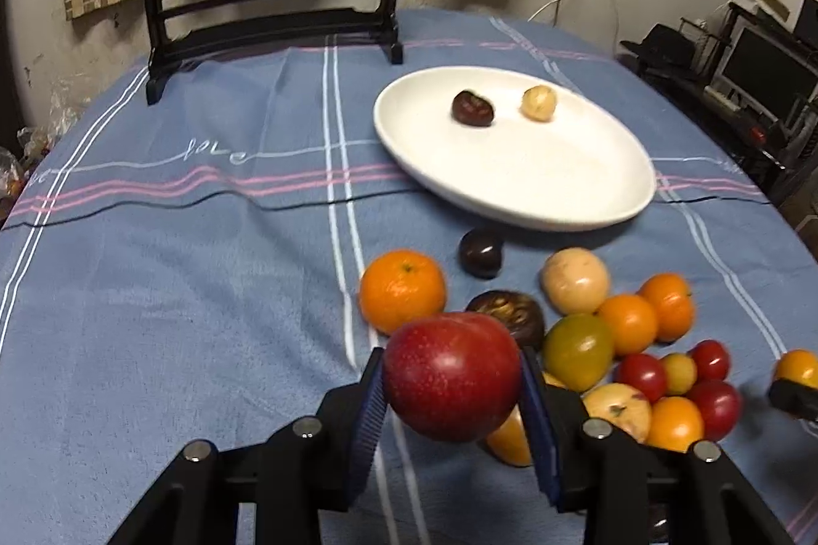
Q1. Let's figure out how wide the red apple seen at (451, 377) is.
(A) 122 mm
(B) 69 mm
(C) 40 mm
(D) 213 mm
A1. C

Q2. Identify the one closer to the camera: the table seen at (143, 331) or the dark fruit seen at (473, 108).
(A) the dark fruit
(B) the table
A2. B

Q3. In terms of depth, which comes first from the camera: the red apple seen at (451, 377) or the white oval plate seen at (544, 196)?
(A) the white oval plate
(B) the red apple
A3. B

